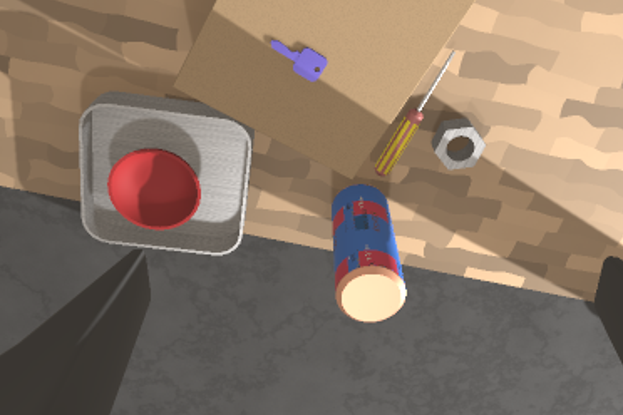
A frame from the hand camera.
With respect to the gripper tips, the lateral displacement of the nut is 4 inches to the right.
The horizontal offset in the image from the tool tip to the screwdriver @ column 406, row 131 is 2 inches to the right.
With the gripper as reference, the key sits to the left.
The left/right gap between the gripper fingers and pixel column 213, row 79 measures 4 inches to the left.
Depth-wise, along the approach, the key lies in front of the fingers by 12 inches.
